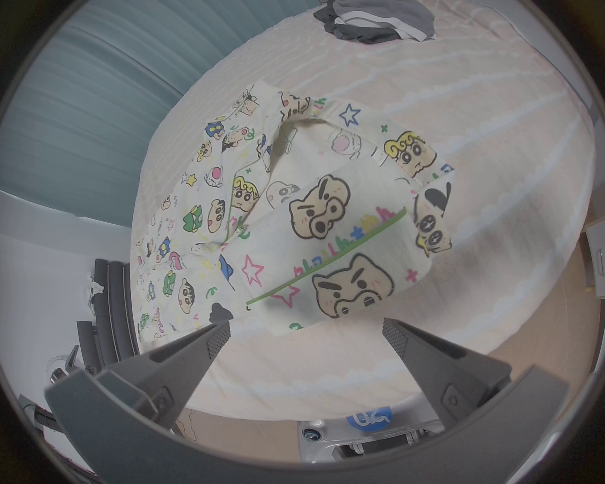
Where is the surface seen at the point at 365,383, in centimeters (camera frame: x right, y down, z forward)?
(5.7, 12.6, 11.2)

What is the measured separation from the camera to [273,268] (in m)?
0.13

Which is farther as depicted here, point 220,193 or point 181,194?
point 181,194

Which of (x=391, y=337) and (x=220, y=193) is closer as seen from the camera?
(x=391, y=337)

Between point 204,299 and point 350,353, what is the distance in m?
0.17

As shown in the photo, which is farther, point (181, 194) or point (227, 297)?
point (181, 194)

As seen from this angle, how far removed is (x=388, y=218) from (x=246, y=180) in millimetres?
171

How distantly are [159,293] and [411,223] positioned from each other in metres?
0.38

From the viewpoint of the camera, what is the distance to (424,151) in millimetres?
97

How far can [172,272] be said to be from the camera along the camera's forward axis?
0.747ft

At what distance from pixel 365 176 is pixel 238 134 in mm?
238

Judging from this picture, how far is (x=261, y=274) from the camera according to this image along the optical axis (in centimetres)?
13.4

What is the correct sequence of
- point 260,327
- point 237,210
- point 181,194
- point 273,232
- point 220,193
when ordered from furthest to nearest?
point 181,194, point 220,193, point 237,210, point 260,327, point 273,232

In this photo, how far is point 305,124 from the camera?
6.79 inches

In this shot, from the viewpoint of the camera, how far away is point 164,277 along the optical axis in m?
0.24

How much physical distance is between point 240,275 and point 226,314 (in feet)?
0.20

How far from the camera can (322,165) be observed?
0.504 feet

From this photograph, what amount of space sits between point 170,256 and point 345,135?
31.9 centimetres

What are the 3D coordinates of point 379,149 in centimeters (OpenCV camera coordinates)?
(7.4, -8.8, 13.4)

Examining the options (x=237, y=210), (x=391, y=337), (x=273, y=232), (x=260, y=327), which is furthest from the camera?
(x=237, y=210)

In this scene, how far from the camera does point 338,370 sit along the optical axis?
123 millimetres

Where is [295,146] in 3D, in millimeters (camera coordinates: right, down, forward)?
(-7, -109, 171)

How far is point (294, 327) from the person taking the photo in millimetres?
130
